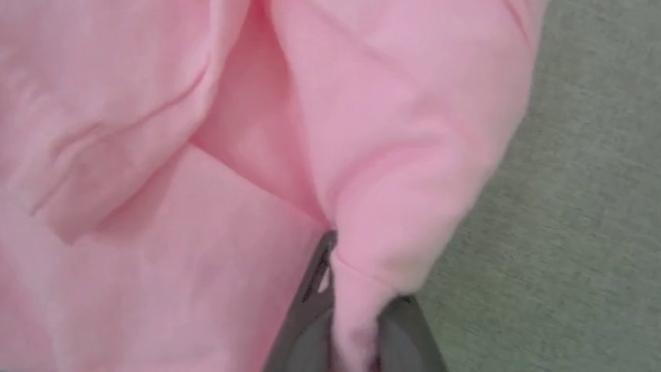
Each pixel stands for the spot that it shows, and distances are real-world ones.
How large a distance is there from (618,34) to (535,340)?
111mm

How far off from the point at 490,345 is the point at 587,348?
3.2 cm

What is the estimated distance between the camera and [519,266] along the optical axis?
4.85 inches

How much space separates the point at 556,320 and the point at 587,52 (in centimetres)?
9.3

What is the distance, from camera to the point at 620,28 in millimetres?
133

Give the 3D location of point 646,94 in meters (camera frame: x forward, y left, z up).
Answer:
(0.128, -0.110, 0.032)

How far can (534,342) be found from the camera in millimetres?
119

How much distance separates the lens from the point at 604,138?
127mm

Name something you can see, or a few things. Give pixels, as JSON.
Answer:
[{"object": "pink garment", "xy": [91, 148]}]

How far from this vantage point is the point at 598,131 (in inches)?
5.02

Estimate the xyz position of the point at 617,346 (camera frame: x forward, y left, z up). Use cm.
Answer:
(11.6, -9.5, -5.3)

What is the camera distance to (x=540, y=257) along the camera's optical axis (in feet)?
0.403

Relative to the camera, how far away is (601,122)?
0.128 metres

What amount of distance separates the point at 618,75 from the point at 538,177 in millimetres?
46

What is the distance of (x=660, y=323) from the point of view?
11.5 cm
